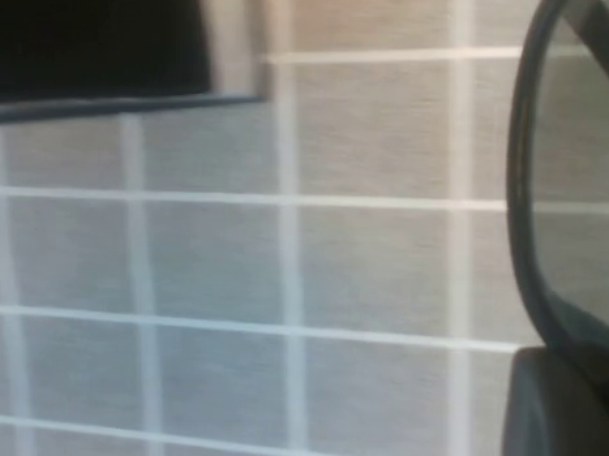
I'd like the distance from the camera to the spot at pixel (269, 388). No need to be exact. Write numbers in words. nine inches
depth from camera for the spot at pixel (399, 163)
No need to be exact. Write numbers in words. nine inches
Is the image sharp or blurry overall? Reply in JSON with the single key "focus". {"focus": "blurry"}
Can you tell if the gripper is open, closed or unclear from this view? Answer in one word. Unclear
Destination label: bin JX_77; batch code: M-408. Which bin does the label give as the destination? Bin JX_77
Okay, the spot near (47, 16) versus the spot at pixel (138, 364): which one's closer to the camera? the spot near (47, 16)
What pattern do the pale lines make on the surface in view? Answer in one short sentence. The pale lines form a grid of rectangles.
